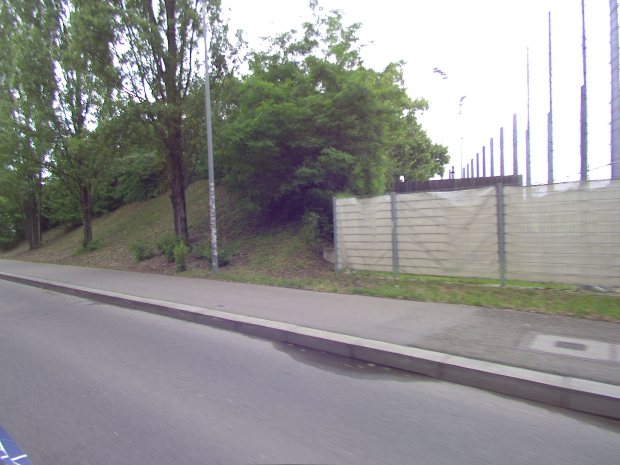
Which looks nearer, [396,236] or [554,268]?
[554,268]

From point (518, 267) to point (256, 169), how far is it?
10.5 m

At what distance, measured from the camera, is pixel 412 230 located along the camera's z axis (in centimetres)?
972

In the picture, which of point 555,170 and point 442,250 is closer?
point 442,250

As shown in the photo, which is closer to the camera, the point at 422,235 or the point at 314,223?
the point at 422,235

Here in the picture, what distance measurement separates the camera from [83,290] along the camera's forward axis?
9445 mm

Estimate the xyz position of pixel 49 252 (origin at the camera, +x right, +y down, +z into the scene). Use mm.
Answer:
(-17900, 1337, 25898)

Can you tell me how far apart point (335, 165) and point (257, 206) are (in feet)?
11.0

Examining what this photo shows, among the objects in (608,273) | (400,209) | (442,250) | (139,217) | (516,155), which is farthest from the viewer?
(139,217)

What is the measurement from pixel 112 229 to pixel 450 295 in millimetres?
24096

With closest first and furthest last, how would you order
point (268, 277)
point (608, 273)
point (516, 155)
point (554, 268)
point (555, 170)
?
1. point (608, 273)
2. point (554, 268)
3. point (268, 277)
4. point (555, 170)
5. point (516, 155)

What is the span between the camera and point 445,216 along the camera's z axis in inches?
363

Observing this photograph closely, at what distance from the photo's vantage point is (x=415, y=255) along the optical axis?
31.9ft

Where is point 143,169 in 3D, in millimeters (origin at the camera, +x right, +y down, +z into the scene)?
(-12236, -4530, 27879)

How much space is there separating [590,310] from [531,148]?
10.3 metres

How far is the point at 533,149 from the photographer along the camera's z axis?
1403cm

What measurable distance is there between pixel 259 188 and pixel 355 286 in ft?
25.3

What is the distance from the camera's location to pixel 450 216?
917 cm

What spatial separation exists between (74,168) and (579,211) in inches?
939

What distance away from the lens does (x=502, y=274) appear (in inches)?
337

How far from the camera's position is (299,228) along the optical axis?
15.0 meters

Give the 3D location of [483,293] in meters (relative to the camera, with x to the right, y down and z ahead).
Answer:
(3.35, 1.15, 7.62)

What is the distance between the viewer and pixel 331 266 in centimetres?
1184
